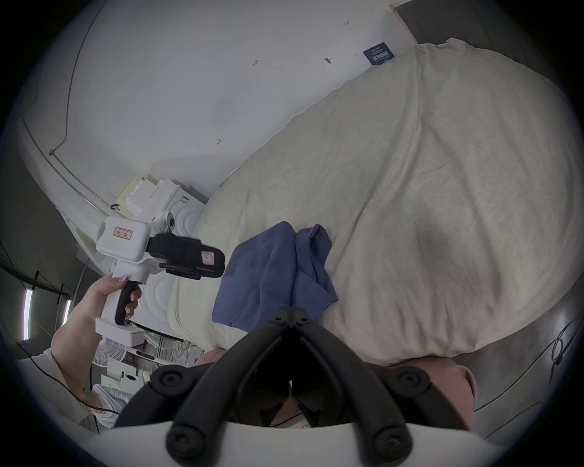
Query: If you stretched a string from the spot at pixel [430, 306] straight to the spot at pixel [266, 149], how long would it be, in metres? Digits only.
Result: 0.978
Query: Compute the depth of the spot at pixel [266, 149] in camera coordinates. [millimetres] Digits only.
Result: 887
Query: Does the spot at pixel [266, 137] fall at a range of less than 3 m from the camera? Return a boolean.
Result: true
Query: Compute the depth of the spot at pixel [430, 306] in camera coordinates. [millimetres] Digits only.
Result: 127
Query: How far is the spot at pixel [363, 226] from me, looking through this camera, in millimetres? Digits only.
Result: 229
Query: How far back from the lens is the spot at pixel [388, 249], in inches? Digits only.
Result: 7.4
